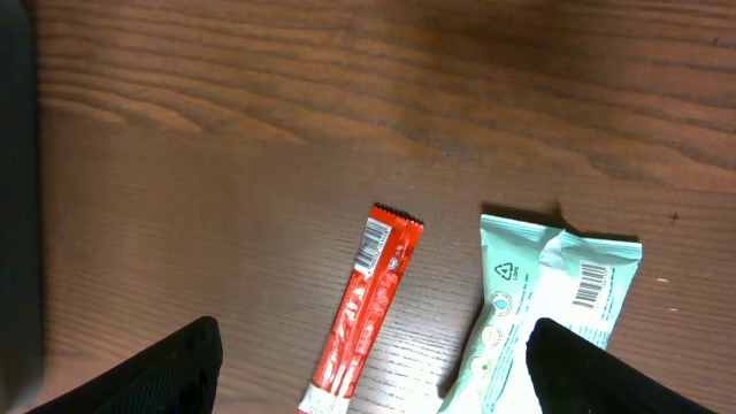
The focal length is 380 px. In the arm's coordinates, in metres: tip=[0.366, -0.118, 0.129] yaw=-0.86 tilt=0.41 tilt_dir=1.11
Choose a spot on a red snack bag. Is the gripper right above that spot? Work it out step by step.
Red snack bag: pixel (392, 234)
Going straight down, the gripper lands at: (405, 246)
Error right in the image ≈ -0.008 m
Error up in the image ≈ 0.008 m
Image right, in the arm's axes = (cos(yaw), sin(yaw)) = (cos(-0.86), sin(-0.86)) = (0.652, -0.758)
Image up, in the arm's axes = (-sin(yaw), cos(yaw)) = (0.758, 0.652)
Move = error right · image right + error up · image up = -0.008 · (0.652, -0.758) + 0.008 · (0.758, 0.652) = (0.001, 0.011) m
Target = tip + move = (0.366, -0.118) + (0.001, 0.011) = (0.367, -0.107) m
Length of the move = √(0.001² + 0.011²) = 0.011 m
Lined up (within 0.02 m)? 0.011 < 0.02, so yes
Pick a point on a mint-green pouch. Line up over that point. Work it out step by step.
Mint-green pouch: pixel (558, 275)
Going straight down, the gripper lands at: (405, 246)
Error right in the image ≈ 0.081 m
Error up in the image ≈ -0.007 m
Image right, in the arm's axes = (cos(yaw), sin(yaw)) = (cos(-0.86), sin(-0.86)) = (0.652, -0.758)
Image up, in the arm's axes = (-sin(yaw), cos(yaw)) = (0.758, 0.652)
Move = error right · image right + error up · image up = 0.081 · (0.652, -0.758) + (-0.007) · (0.758, 0.652) = (0.048, -0.066) m
Target = tip + move = (0.366, -0.118) + (0.048, -0.066) = (0.414, -0.184) m
Length of the move = √(0.048² + (-0.066)²) = 0.082 m
Lined up before moving (within 0.02 m)? 0.082 ≥ 0.02, so no
